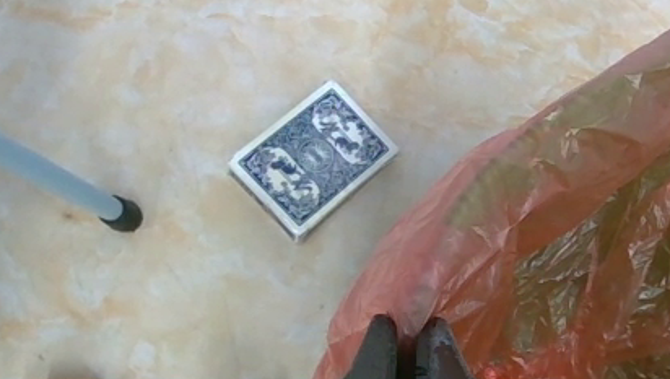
Along the camera's viewing axis, the point at (552,64) is 21 inches out.
The vector from the point at (428,321) to the point at (483,228) has a length of 1 inch.
The point at (428,321) appears at a camera distance of 5 inches.
The point at (30,70) and the point at (552,64) sit about 14 inches from each other.
